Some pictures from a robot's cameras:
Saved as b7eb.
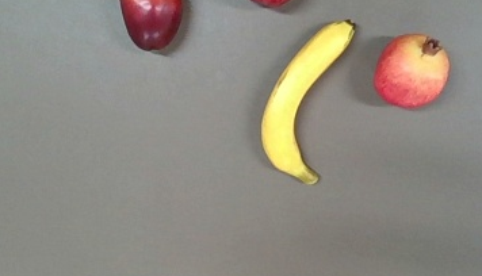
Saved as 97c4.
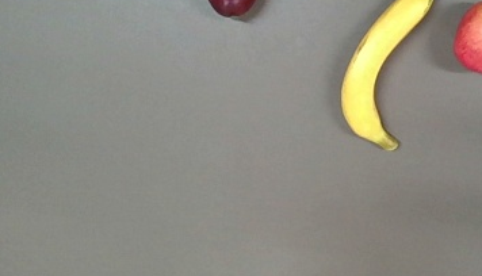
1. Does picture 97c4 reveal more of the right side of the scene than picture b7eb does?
No.
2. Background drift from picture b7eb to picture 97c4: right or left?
Right.
